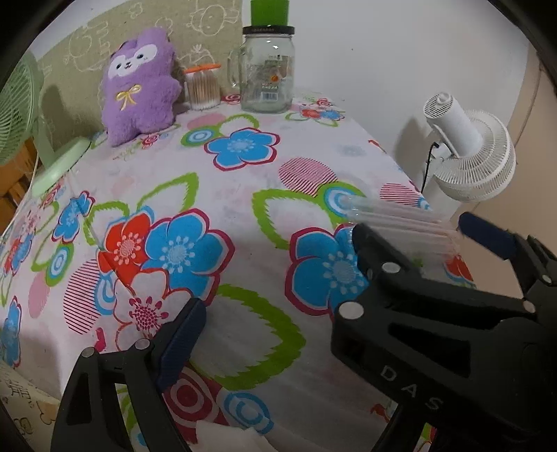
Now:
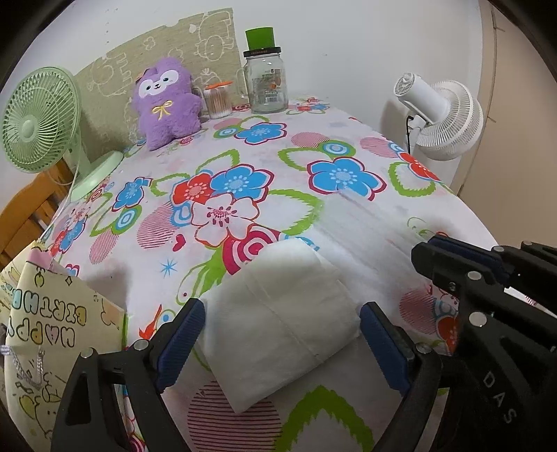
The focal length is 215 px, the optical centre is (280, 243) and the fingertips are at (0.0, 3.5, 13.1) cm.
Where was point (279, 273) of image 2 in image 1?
out of view
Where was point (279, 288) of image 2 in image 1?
out of view
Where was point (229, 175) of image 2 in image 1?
[172, 231]
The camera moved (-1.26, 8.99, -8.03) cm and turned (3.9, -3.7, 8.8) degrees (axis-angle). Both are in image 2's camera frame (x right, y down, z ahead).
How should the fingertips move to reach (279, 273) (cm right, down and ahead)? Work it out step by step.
Same point in image 1: out of view, so can't triangulate
Depth by eye ≈ 12.3 cm
Right of the camera = (x - centre x) · depth / focal length = (279 - 280) · 12.3 / 215 = -0.1 cm
Down from the camera = (y - centre y) · depth / focal length = (273 - 243) · 12.3 / 215 = 1.7 cm
From the fingertips = (right, down, depth) - fingertips = (-0.1, 1.7, 12.3) - (0.0, 3.5, 13.1) = (-0.1, -1.8, -0.8) cm
Between the fingers? no
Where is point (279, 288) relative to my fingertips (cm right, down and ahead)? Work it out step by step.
Same point in image 1: out of view, so can't triangulate
Depth by eye ≈ 11.8 cm
Right of the camera = (x - centre x) · depth / focal length = (279 - 280) · 11.8 / 215 = -0.1 cm
Down from the camera = (y - centre y) · depth / focal length = (288 - 243) · 11.8 / 215 = 2.5 cm
From the fingertips = (right, down, depth) - fingertips = (-0.1, 2.5, 11.8) - (0.0, 3.5, 13.1) = (-0.1, -1.0, -1.3) cm
Between the fingers? maybe
